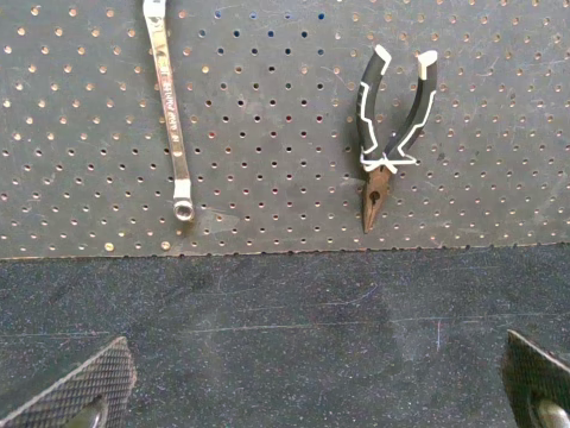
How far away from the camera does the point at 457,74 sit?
308 mm

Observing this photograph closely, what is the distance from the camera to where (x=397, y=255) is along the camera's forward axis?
369 millimetres

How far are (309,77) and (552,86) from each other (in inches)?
8.19

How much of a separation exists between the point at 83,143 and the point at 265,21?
0.178 metres

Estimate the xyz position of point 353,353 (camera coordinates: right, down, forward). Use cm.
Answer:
(4.9, 10.0, 27.3)

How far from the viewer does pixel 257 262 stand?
1.193 feet

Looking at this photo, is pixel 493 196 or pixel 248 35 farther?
pixel 493 196

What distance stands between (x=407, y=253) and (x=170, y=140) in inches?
9.50

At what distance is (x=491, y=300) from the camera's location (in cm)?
31.4

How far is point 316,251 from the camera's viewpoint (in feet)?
1.236

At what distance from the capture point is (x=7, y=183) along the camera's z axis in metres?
0.341

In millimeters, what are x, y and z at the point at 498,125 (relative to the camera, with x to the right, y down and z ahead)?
(187, -78, 326)

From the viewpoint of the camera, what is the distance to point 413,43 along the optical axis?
0.297m

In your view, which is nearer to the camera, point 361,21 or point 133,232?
point 361,21

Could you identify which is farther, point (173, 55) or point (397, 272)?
point (397, 272)

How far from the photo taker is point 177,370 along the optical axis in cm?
26.6

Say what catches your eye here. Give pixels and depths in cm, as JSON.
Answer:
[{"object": "silver wrench", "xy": [169, 113], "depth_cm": 31.0}]

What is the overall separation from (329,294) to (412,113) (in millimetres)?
162
